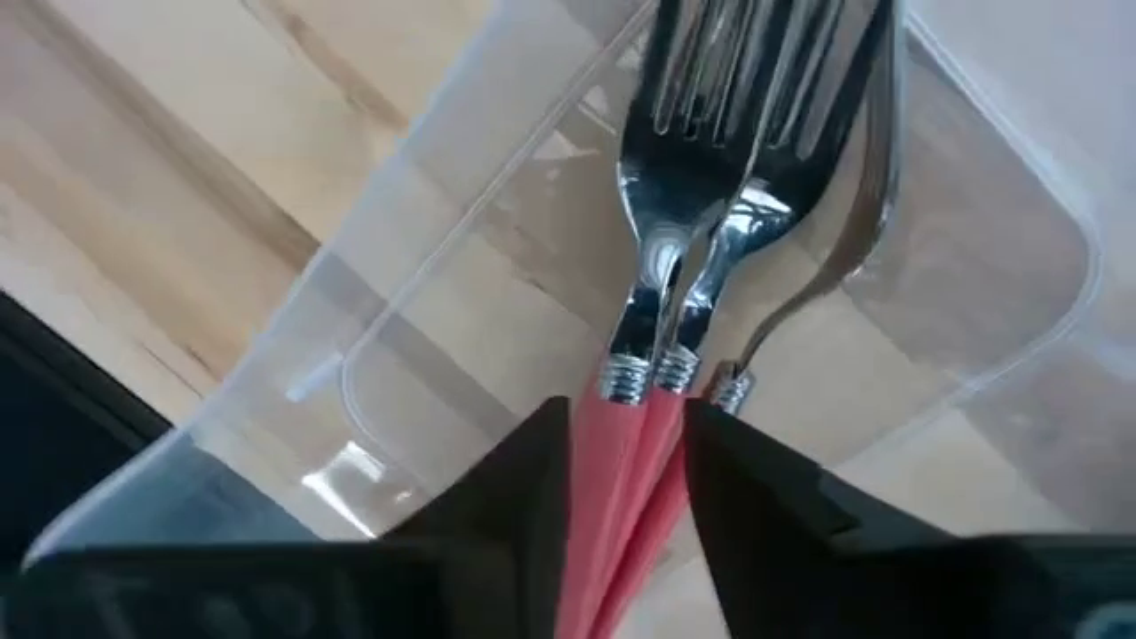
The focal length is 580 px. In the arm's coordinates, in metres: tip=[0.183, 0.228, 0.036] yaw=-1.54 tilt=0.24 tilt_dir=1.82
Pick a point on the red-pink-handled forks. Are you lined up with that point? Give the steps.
Red-pink-handled forks: at (666, 267)
Where the gripper would land: (645, 376)
Offset right in the picture ≈ 0.003 m
Offset up in the picture ≈ 0.023 m
Picture right, in the arm's axes = (cos(yaw), sin(yaw)) = (cos(-1.54), sin(-1.54)) = (0.031, -1.000)
Picture up, in the arm's axes = (-sin(yaw), cos(yaw)) = (1.000, 0.031)
Move = offset right * picture right + offset up * picture up = 0.003 * (0.031, -1.000) + 0.023 * (1.000, 0.031) = (0.023, -0.002) m
New position = tip + move = (0.183, 0.228) + (0.023, -0.002) = (0.206, 0.226) m
Length of the move = sqrt(0.023^2 + (-0.002)^2) = 0.023 m
Lined up (within 0.02 m)? 0.023 >= 0.02, so no
